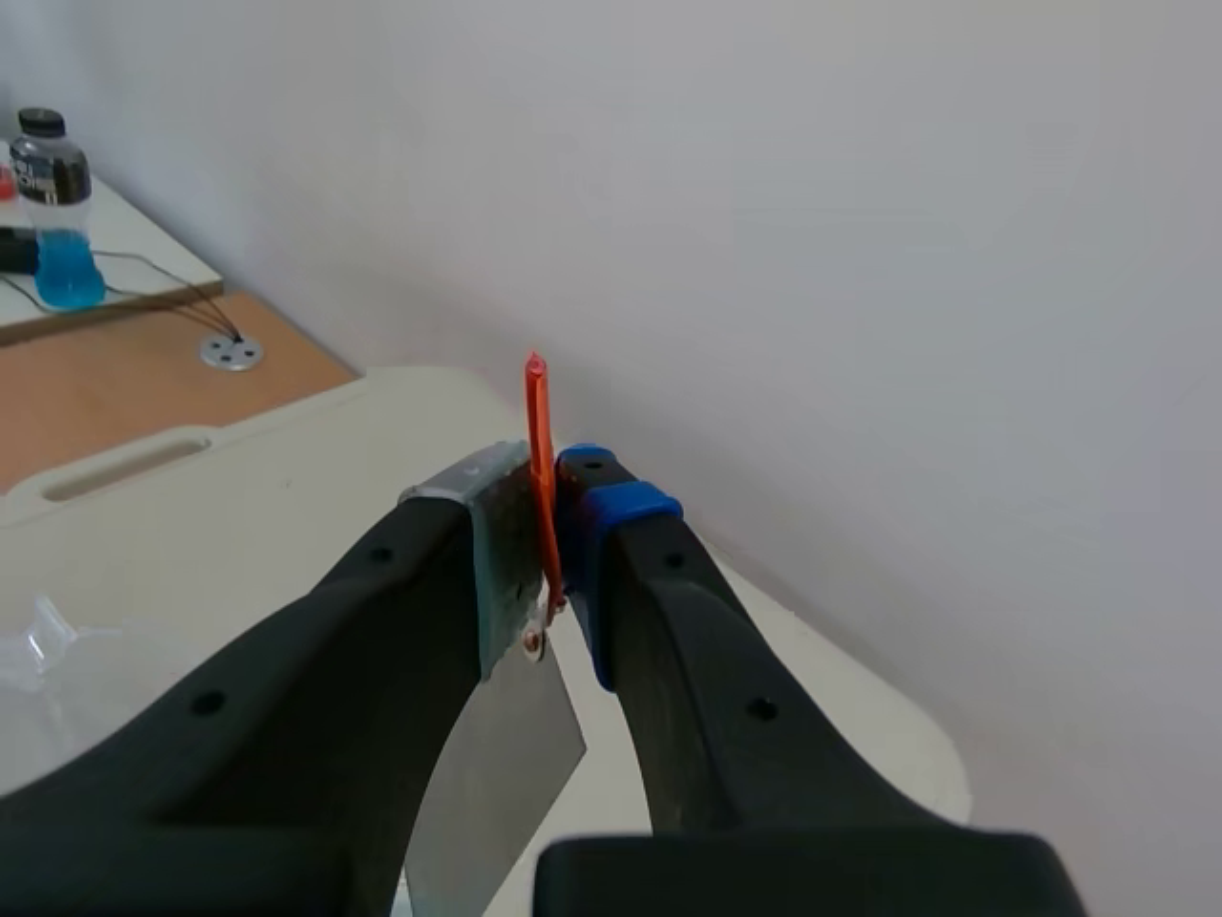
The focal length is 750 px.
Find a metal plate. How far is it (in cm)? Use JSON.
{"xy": [231, 354], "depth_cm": 92.8}
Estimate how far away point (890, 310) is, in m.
0.57
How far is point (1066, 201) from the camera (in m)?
0.48
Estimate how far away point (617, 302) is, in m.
0.71
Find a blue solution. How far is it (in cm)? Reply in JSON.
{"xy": [69, 281], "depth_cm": 88.9}
